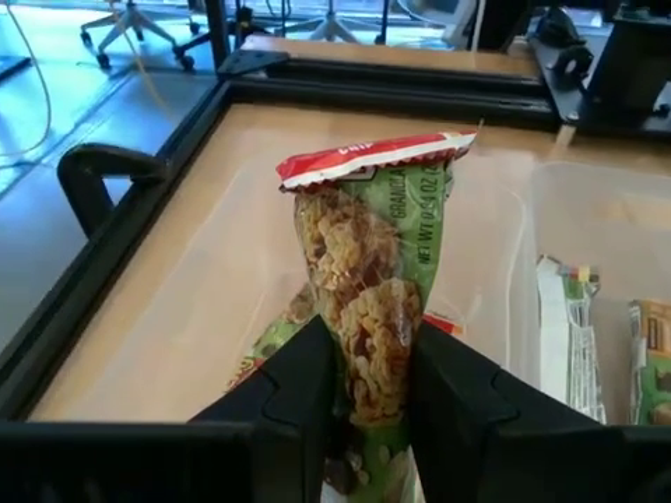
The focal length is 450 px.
1. Checking: how far is pixel (192, 91) from my camera right now in centimetres?
210.0
2. Order the green bar at (372, 266) and pixel (73, 295) by distance to the camera: which is closest?
green bar at (372, 266)
3. What distance separates pixel (474, 24) from the camera in centimetres?
65.2
4. Tell me how far into the scene pixel (51, 80) sits, measured from the camera. In centimetres, please.
214.8
5. is pixel (485, 48) nearer to camera compared to pixel (492, 98)
Yes or no?
No
6. From the camera, how far is pixel (656, 386) in centimetres?
20.9
7. Could you work out the distance between the green bar at (372, 266) and pixel (51, 80) in centimetres?
262.0
